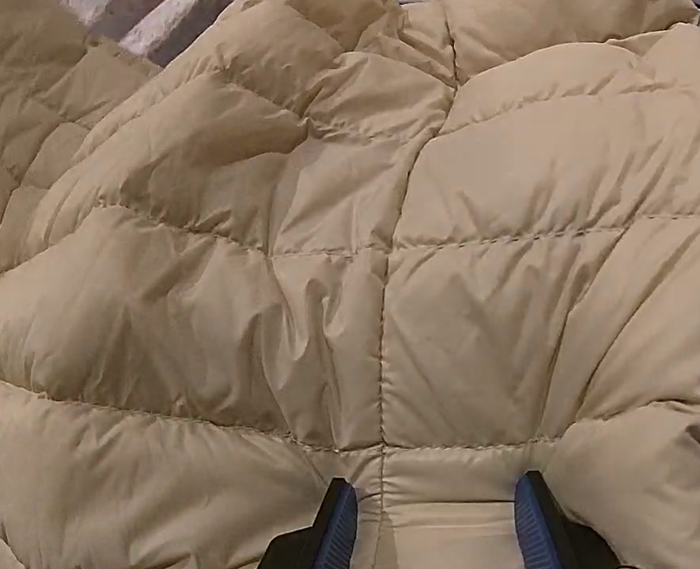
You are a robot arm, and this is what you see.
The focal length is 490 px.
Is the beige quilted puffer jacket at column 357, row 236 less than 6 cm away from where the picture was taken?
No.
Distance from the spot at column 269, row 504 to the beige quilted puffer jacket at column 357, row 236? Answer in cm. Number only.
7.7
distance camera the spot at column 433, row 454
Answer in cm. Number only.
11.8
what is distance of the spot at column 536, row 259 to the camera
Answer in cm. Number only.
11.5
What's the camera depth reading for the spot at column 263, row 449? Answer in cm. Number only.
12.2
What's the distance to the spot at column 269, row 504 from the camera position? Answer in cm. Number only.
11.3
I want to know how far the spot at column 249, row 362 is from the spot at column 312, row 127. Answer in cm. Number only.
8.3
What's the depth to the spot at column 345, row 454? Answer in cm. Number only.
12.6
